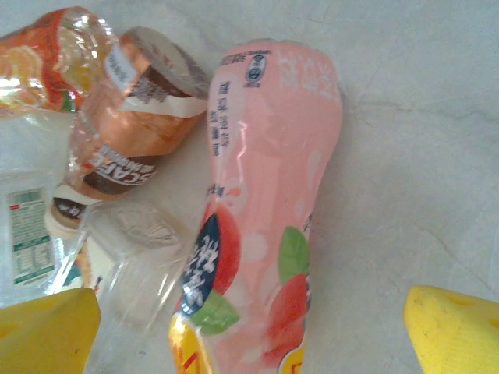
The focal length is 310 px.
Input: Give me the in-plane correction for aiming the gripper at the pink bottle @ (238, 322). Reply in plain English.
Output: The offset is 0.5 cm left and 3.7 cm down.
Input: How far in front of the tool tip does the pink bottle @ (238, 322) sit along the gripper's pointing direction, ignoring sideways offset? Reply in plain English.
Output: 2.4 cm ahead.
